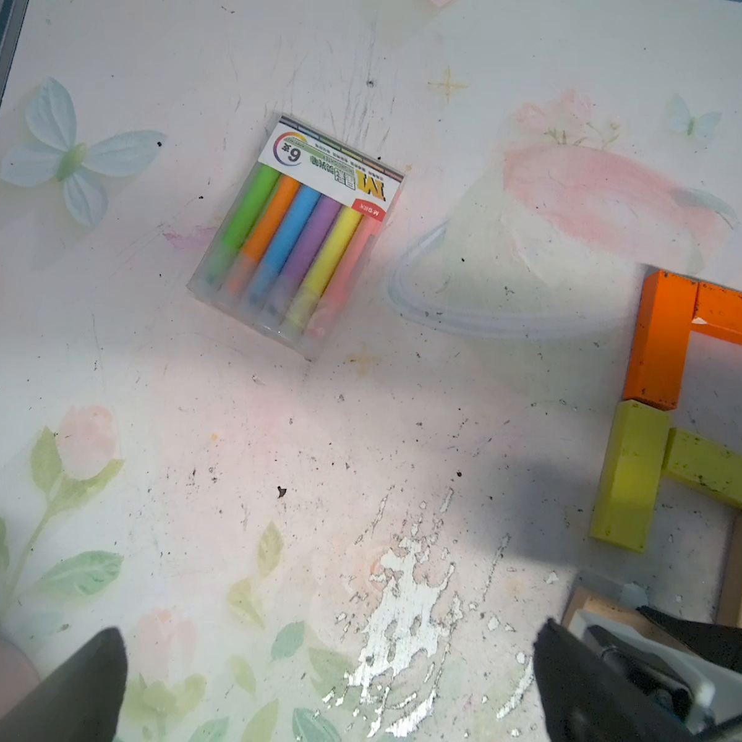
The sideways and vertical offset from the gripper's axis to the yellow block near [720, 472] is 258mm right and 79mm down.
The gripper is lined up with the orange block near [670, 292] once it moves 240mm right and 16mm up.
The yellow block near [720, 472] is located 314mm from the end effector's fingertips.
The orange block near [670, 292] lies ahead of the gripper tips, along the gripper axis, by 230mm.
